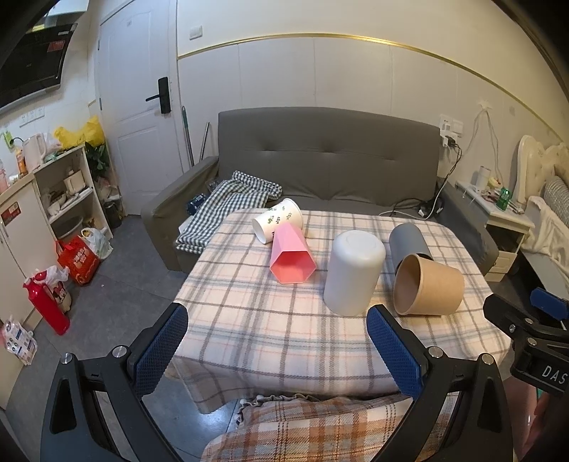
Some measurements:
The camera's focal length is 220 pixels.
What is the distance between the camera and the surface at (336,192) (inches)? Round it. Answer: 40 in.
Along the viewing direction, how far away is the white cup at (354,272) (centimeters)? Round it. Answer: 24 cm.
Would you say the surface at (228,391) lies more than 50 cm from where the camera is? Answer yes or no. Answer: No.
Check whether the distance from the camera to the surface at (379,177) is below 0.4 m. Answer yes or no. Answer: No.
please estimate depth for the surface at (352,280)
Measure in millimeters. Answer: 244 mm.
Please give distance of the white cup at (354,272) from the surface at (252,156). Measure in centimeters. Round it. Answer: 96 cm.
